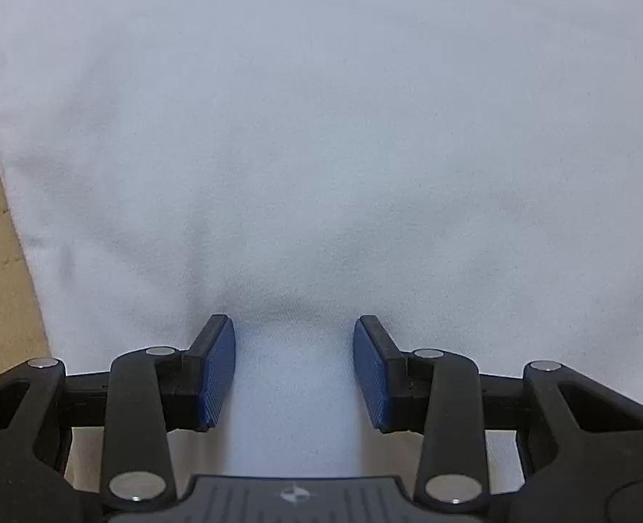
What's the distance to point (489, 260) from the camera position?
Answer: ~161 mm
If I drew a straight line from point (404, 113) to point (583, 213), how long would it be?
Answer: ~75 mm
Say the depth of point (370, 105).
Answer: ~190 mm
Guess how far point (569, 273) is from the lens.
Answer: ~163 mm
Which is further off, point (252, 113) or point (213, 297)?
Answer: point (252, 113)
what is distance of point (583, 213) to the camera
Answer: ~175 mm
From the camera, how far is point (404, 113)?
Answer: ~189 mm
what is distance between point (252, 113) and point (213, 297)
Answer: ~72 mm
